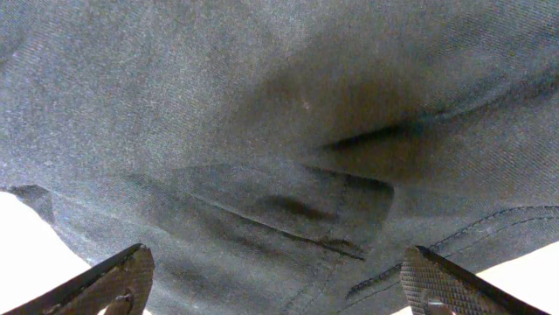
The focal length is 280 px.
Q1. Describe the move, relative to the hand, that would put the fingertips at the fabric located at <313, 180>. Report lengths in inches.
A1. Right 0.6 in, up 0.6 in, forward 1.0 in

